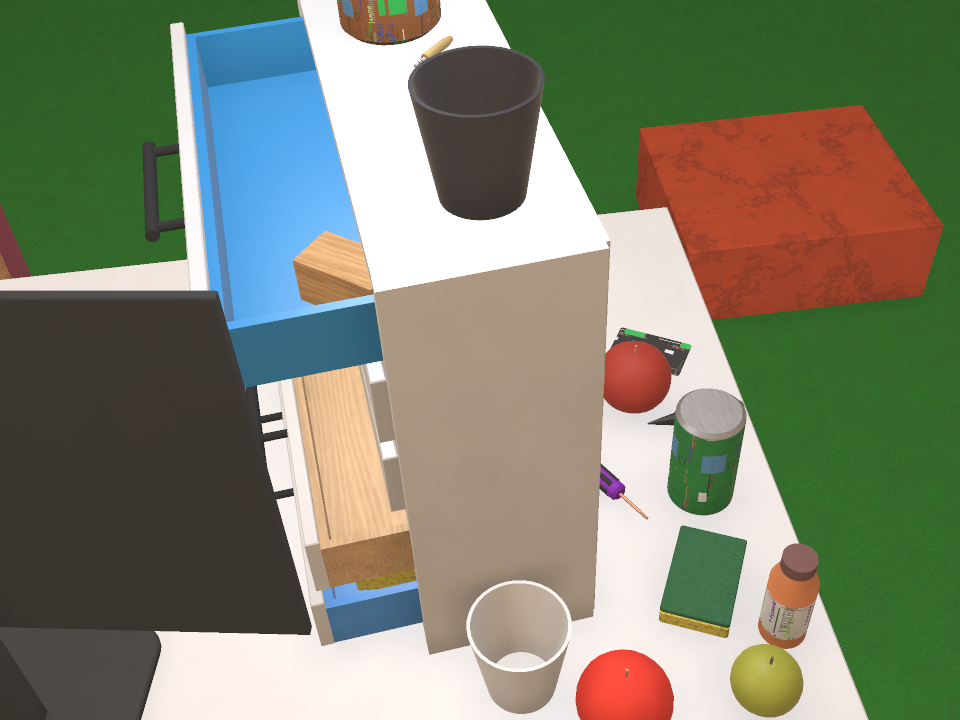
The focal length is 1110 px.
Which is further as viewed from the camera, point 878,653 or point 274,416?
point 878,653

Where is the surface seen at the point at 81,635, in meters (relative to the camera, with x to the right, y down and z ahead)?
(-0.371, 0.257, 1.038)

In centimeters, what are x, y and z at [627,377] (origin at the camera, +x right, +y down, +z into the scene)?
(15.5, 1.8, 116.8)

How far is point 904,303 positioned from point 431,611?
185.8 cm

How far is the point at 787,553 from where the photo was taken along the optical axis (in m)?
0.946

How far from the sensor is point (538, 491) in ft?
2.918

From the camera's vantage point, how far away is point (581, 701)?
92.0 cm

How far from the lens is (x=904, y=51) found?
327.3 centimetres

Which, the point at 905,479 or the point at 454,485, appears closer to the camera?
the point at 454,485

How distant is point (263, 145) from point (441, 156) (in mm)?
314

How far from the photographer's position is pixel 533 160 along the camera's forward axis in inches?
31.75

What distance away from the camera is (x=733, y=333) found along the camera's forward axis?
2.458m

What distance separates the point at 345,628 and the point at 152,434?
0.360m

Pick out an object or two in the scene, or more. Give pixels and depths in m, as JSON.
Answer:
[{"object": "cup", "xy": [482, 145], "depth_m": 0.705}, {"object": "bottle", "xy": [790, 597], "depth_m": 0.951}]

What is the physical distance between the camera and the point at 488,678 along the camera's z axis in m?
0.936

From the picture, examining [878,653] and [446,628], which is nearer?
[446,628]

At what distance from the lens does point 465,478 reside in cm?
85.7

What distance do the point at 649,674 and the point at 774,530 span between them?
0.835 feet
